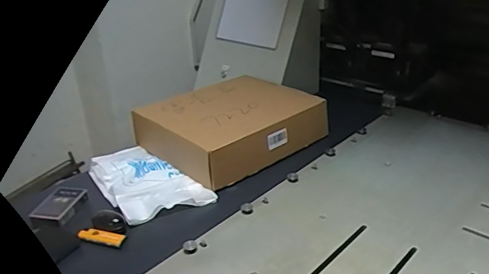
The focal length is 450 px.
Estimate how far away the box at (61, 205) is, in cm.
75.4
